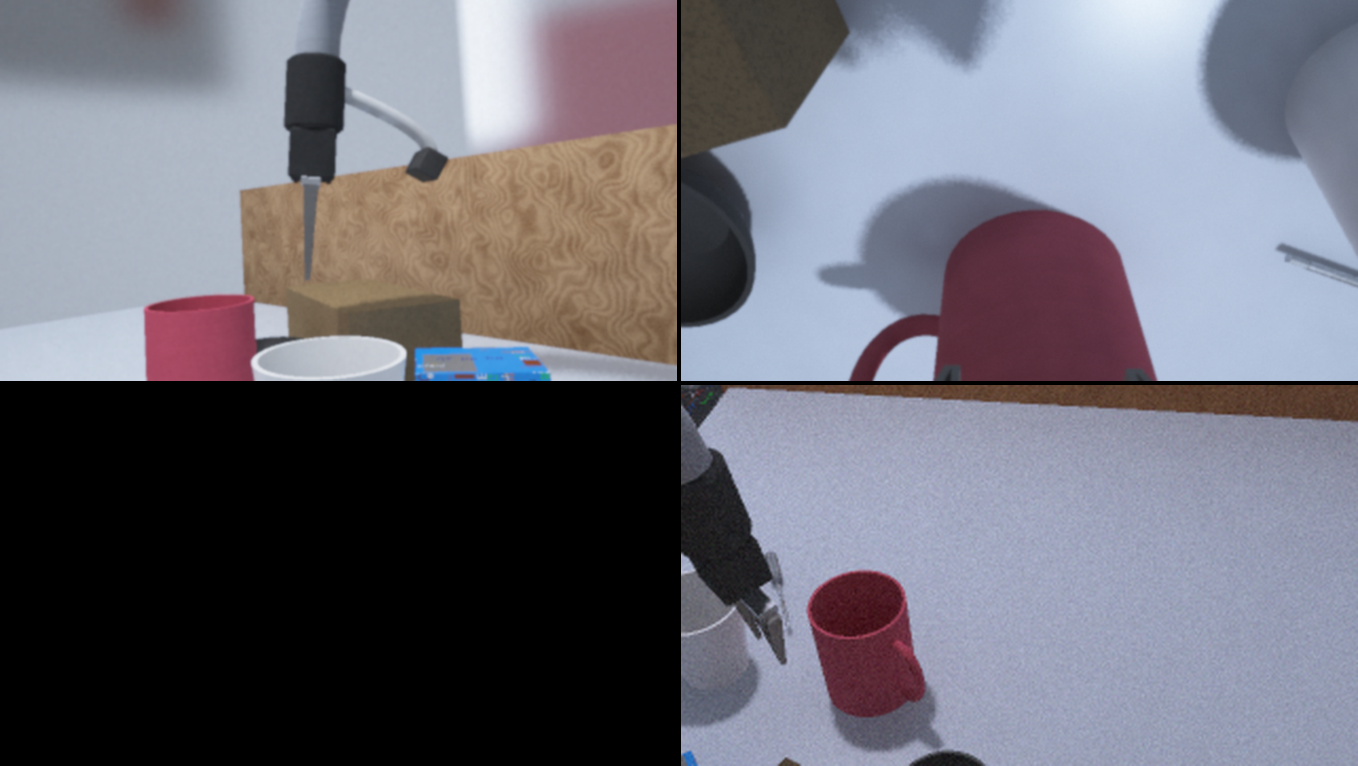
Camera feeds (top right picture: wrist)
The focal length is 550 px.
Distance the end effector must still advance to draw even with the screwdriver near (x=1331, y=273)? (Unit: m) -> ~0.118 m.
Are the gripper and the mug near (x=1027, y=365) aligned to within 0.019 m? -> No.
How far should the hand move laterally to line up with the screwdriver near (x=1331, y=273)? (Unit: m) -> 0.147 m right.
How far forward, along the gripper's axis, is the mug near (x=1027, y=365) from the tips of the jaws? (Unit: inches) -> ~1.7 in.
